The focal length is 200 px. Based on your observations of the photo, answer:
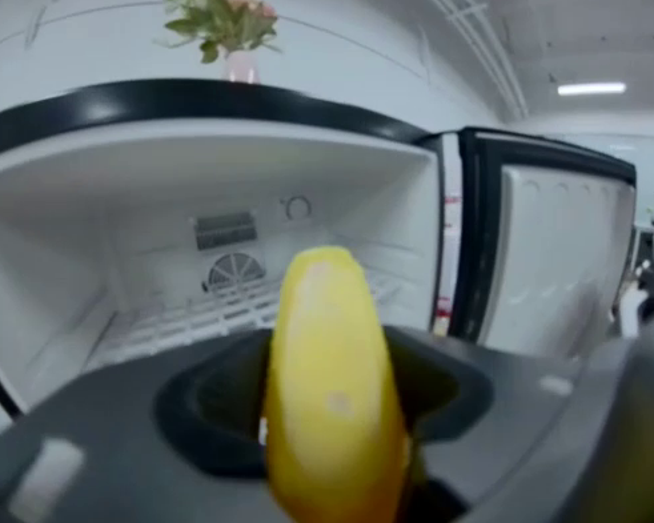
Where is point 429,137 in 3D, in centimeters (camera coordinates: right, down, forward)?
(10.6, -12.3, 16.7)

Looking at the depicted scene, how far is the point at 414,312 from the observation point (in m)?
0.259

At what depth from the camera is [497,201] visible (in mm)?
154

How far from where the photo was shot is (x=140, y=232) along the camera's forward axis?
0.655 ft

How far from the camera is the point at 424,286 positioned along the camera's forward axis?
0.782 feet

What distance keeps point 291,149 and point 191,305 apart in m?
0.234

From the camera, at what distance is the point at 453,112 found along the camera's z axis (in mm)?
1511

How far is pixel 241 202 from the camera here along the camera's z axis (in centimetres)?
26.6

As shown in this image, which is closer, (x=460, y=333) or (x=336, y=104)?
(x=336, y=104)

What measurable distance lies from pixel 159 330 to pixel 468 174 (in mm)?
353

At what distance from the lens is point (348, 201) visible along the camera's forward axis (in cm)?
29.8

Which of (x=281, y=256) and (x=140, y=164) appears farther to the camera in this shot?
(x=281, y=256)

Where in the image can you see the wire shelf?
[183, 320]

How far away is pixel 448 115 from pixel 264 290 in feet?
7.378

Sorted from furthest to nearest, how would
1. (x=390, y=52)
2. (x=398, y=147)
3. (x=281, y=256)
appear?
(x=390, y=52)
(x=281, y=256)
(x=398, y=147)

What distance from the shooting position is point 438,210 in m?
0.201

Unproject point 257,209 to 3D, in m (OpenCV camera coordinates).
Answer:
(-0.104, -0.076, 0.283)

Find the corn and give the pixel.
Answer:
[332, 386]
